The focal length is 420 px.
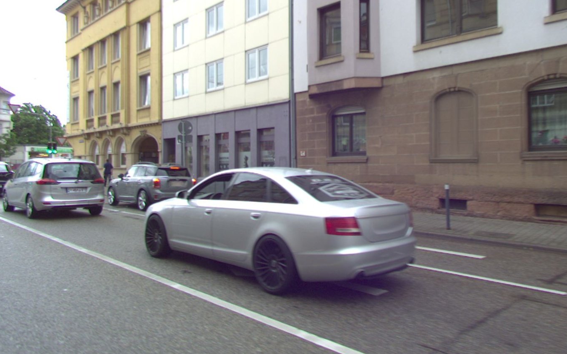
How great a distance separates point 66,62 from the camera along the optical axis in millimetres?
35503

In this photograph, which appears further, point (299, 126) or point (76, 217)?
point (299, 126)

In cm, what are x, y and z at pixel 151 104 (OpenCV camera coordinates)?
(-751, -409, 2459)

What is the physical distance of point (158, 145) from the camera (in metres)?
24.0

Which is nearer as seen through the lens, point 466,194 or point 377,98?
point 466,194

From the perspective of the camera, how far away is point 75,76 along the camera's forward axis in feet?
114

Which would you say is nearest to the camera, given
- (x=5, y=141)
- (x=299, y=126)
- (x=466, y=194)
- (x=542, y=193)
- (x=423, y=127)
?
(x=542, y=193)

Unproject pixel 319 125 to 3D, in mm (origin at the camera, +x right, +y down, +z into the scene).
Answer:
(1309, -1803, 14912)

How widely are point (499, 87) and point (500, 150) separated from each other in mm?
1580

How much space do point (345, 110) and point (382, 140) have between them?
201cm

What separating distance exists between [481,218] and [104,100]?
27056mm

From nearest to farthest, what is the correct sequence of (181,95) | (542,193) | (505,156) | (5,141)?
(542,193) < (505,156) < (181,95) < (5,141)

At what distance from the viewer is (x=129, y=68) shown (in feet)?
87.7

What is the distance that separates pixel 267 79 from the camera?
1695 cm

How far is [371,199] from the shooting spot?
4.75 m

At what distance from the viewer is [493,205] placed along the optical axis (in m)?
10.4

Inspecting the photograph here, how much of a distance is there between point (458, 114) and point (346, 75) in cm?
361

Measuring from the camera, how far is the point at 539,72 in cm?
949

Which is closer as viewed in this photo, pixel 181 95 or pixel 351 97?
pixel 351 97

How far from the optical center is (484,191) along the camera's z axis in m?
10.5

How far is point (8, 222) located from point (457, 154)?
1174 centimetres

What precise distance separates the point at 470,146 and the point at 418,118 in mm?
1673

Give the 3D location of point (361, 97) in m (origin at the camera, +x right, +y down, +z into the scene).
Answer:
(2.57, -2.53, 13.52)
